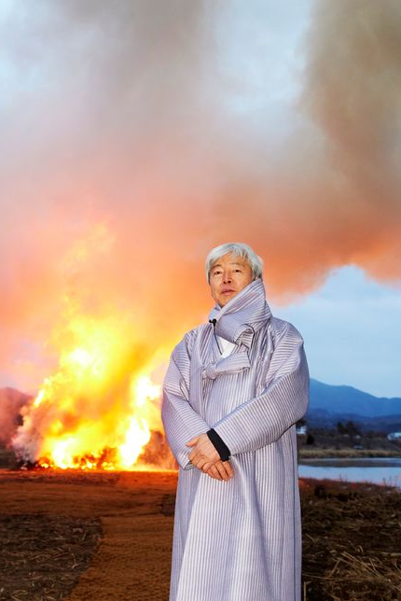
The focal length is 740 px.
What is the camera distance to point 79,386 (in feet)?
81.8

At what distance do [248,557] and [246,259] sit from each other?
174 centimetres

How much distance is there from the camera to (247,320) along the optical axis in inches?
170

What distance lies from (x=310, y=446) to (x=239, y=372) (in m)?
56.5

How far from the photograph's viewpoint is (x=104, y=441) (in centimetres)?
2492

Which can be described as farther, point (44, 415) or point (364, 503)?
point (44, 415)

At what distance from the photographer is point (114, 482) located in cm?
1858

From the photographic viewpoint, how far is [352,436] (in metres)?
70.7

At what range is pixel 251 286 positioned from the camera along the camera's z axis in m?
4.51

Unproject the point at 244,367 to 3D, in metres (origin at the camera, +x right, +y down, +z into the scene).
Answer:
(0.26, 0.39, 4.33)

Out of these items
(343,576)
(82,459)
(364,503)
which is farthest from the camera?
(82,459)

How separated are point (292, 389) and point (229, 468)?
1.86 ft

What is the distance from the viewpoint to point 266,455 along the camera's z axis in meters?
4.19

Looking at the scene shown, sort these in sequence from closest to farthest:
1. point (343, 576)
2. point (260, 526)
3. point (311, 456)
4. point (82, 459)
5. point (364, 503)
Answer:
1. point (260, 526)
2. point (343, 576)
3. point (364, 503)
4. point (82, 459)
5. point (311, 456)

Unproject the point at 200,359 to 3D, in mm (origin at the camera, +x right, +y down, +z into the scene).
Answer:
(2, 365, 4529)

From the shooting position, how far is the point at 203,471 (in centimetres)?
412

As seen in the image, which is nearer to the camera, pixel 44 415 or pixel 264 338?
pixel 264 338

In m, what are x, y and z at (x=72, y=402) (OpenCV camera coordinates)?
(-4.29, 3.44, 24.67)

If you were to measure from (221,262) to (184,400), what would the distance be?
34.5 inches

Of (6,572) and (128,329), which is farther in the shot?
(128,329)

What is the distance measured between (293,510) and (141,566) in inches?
175

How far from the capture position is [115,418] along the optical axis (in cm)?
2502

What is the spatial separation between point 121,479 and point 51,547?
1056 cm
